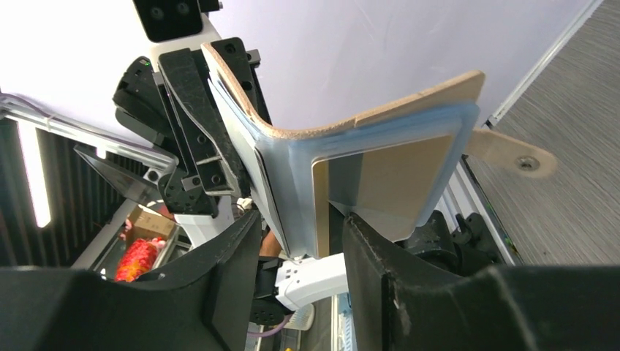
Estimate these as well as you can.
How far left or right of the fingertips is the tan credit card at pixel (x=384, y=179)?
right: 3.7 centimeters
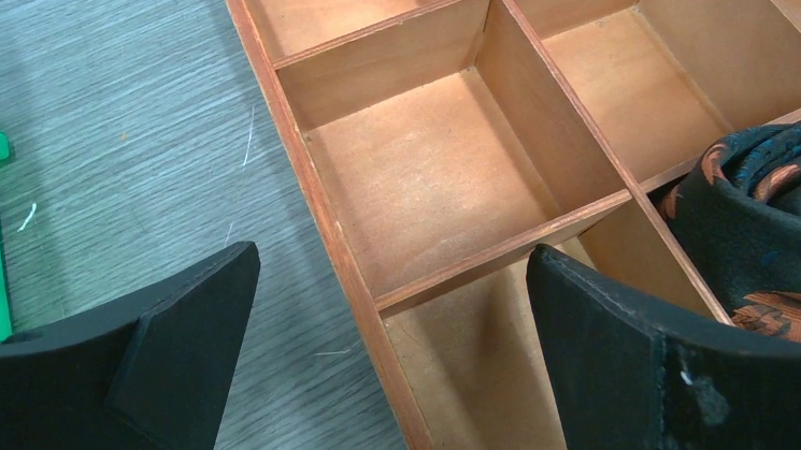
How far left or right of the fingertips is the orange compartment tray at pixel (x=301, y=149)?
left: 2.5 centimeters
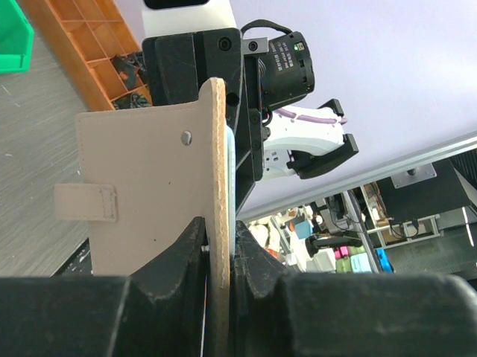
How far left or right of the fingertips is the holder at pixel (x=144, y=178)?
left: 3.6 centimeters
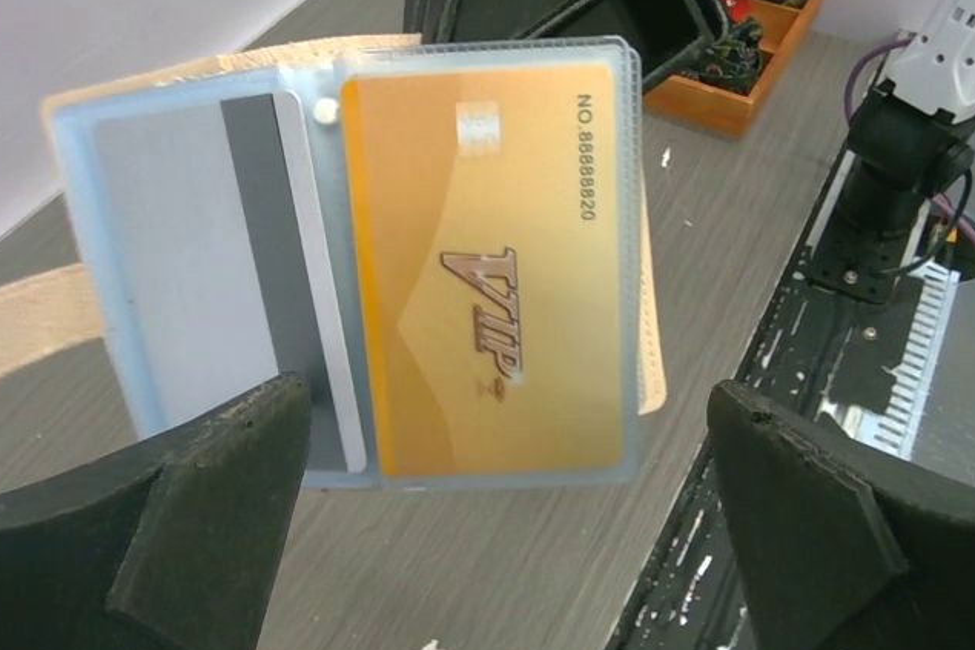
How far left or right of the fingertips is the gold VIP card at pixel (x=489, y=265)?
left: 0.3 centimeters
